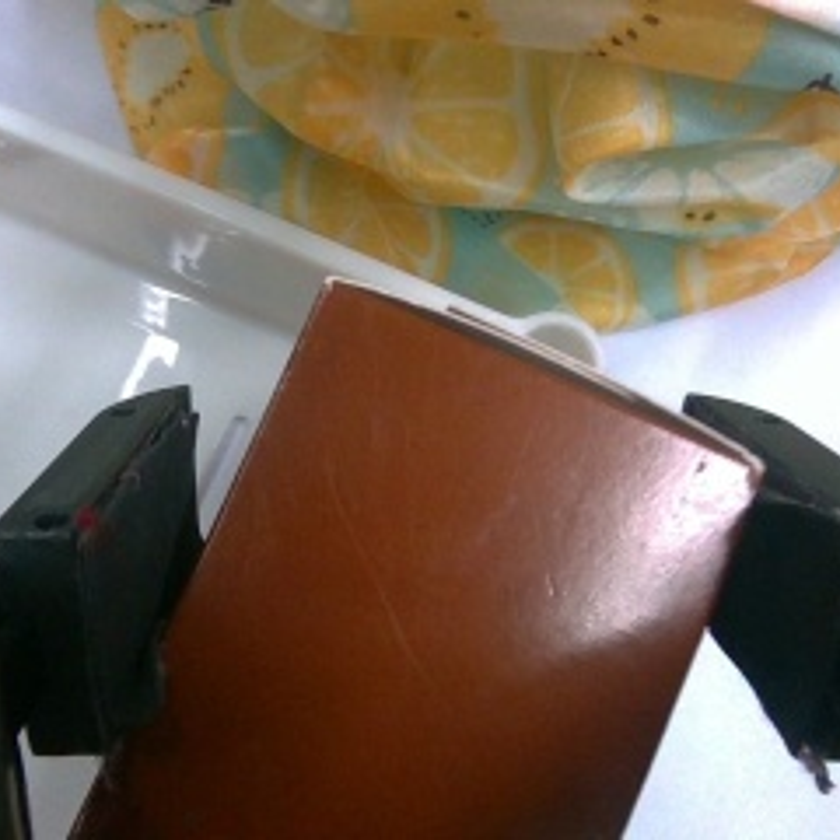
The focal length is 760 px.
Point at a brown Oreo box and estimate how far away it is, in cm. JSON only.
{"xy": [442, 617], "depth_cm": 7.2}
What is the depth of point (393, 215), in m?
0.144
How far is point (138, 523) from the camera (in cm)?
7.8
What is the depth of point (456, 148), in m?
0.111
